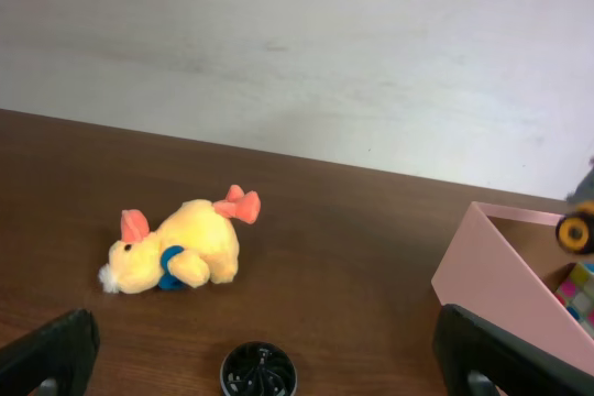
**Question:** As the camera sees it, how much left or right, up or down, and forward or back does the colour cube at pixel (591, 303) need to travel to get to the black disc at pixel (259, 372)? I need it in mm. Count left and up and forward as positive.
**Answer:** +305, -19, -91

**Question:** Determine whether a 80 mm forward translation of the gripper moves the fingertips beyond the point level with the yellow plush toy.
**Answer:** No

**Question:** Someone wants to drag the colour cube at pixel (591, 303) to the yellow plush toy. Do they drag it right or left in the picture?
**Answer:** left

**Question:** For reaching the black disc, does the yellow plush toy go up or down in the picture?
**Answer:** down

